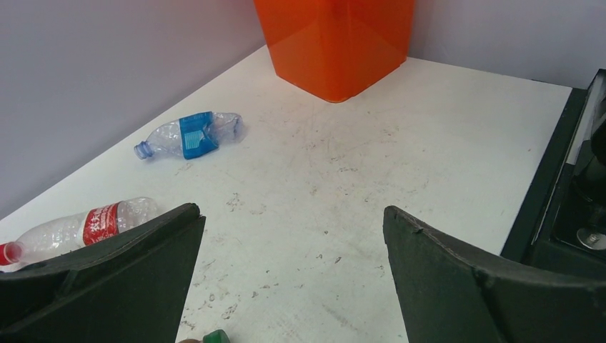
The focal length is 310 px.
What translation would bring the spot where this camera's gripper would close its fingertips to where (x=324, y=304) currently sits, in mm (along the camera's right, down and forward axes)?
(32, 135, 212)

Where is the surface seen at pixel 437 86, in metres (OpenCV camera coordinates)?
(0.271, -0.176, 0.610)

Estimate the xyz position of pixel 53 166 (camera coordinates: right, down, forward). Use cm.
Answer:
(-48.0, -1.8, 59.1)

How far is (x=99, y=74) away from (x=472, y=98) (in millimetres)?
711

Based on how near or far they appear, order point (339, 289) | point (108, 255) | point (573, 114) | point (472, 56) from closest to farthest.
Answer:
point (108, 255), point (339, 289), point (573, 114), point (472, 56)

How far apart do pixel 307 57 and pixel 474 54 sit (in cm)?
36.9

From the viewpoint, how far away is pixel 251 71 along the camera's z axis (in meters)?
0.775

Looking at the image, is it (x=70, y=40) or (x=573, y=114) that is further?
(x=70, y=40)

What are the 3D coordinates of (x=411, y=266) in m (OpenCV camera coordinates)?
(0.039, 0.032, 0.109)

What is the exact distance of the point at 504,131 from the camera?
0.503m

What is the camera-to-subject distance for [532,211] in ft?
1.310

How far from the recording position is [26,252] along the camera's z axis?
17.61 inches

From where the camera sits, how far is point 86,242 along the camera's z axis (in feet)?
1.419

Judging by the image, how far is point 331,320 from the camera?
1.142 ft

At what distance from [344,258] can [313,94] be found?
1.264 ft

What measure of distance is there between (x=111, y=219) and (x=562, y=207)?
0.604 m

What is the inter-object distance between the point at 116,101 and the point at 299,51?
391 mm

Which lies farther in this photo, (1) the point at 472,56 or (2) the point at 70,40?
(1) the point at 472,56

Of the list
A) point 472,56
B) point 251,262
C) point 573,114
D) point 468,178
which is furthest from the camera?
point 472,56

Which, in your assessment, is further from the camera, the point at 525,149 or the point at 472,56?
the point at 472,56

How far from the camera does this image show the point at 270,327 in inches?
13.91

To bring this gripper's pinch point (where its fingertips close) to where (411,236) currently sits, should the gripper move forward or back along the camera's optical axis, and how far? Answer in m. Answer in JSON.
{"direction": "back", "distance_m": 0.039}

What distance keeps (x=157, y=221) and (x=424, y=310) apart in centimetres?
9.7

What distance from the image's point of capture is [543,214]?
1.295 ft

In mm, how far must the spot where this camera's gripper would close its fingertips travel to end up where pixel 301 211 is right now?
311

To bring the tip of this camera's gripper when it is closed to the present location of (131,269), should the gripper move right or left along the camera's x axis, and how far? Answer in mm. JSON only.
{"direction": "left", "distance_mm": 44}

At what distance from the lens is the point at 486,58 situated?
2.129ft
